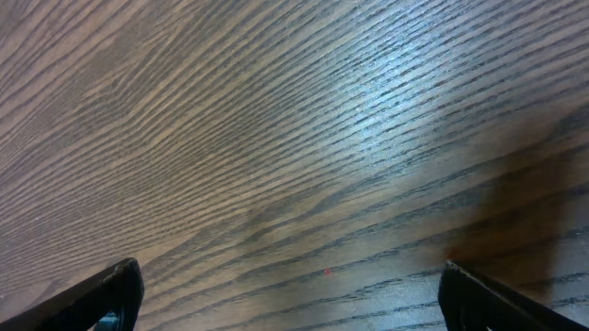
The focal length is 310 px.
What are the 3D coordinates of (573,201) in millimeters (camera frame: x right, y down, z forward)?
(81, 10, 89)

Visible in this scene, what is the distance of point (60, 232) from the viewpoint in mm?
205

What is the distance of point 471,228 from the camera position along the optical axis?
0.101 meters

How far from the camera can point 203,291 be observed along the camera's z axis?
15.7 cm

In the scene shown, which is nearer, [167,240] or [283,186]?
[283,186]

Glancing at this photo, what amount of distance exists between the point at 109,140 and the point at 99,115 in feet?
0.051

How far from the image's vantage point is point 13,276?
24.5 cm

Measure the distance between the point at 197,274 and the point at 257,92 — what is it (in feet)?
0.321

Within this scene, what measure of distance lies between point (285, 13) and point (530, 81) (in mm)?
84

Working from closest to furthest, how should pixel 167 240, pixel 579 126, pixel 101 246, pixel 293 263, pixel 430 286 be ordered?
pixel 579 126 → pixel 430 286 → pixel 293 263 → pixel 167 240 → pixel 101 246

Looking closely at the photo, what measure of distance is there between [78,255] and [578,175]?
25.7 centimetres

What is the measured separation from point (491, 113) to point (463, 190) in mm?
25

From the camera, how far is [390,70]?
104mm

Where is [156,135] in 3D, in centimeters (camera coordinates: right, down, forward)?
(-7.0, -1.5, 15.4)

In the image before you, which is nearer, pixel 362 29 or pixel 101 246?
pixel 362 29

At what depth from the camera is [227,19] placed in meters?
0.126

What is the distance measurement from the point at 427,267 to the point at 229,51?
0.114 m

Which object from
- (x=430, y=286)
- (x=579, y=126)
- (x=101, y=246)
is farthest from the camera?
(x=101, y=246)

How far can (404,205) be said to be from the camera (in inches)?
4.28

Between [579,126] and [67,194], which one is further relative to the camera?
[67,194]

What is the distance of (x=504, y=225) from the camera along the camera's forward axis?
97 millimetres

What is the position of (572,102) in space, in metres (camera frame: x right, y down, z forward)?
(0.077, -0.018, 0.085)

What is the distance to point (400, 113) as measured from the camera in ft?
0.343
